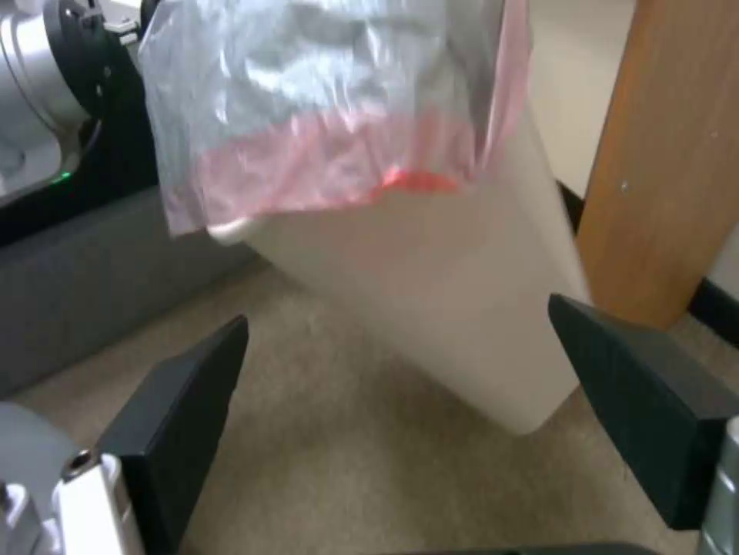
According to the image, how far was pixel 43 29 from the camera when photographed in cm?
27.5

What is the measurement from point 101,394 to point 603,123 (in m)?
0.782

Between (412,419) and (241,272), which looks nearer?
(412,419)

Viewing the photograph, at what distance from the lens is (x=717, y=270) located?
1.865 ft

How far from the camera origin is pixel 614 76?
29.4 cm

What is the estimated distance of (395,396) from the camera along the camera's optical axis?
0.579m

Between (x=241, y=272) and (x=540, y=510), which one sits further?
(x=241, y=272)

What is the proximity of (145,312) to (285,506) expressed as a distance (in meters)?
0.413

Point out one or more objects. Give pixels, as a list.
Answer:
- trash can (454, 308)

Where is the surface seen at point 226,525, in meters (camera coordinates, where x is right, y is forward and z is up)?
(-0.193, 0.502, -0.249)

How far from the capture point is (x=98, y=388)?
2.136 ft

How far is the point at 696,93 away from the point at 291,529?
0.568 meters

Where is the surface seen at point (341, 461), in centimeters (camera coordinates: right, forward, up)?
(-4.1, 53.2, -19.4)

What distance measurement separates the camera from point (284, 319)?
0.691 m

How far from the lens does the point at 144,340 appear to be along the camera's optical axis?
0.700m

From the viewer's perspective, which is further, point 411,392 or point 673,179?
point 411,392

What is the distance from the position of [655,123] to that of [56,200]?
2.577ft

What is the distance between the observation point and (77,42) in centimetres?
28.3
